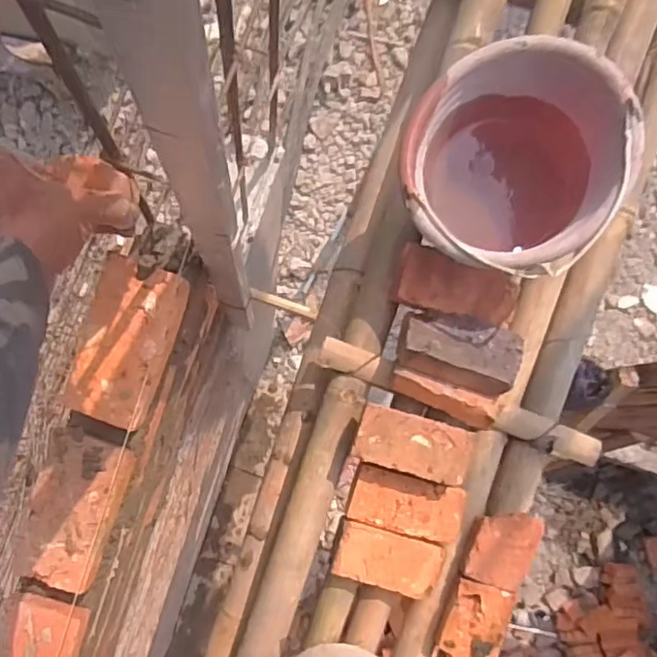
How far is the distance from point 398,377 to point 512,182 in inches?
11.50

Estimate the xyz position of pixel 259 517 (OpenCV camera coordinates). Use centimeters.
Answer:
(-10.7, 29.2, 84.8)

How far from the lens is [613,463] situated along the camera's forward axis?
2399mm

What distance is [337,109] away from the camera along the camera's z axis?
2.567 m

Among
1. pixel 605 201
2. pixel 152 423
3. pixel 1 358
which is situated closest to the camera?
pixel 1 358

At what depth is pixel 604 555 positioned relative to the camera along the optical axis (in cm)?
246.9

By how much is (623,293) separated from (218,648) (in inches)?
87.57

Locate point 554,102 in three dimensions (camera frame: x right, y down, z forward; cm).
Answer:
(24.3, -23.7, 74.4)

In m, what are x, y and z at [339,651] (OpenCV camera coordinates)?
(0.015, 0.437, 0.727)

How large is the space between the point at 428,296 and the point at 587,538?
2.173 metres

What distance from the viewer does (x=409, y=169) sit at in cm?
72.7

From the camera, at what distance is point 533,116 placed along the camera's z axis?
0.773 m

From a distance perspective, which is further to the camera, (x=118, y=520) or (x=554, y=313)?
(x=554, y=313)

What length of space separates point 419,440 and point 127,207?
455 mm

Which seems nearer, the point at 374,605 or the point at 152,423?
the point at 152,423

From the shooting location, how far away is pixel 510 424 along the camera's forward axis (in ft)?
2.658

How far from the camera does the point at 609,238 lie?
830 millimetres

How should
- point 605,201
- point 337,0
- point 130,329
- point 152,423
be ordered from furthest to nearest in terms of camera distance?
point 337,0 → point 605,201 → point 152,423 → point 130,329

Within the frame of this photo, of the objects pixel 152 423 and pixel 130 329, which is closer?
pixel 130 329

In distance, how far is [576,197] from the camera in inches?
29.90

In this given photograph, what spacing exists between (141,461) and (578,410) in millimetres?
1090

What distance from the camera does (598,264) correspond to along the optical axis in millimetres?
836

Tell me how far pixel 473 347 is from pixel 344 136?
6.492 feet
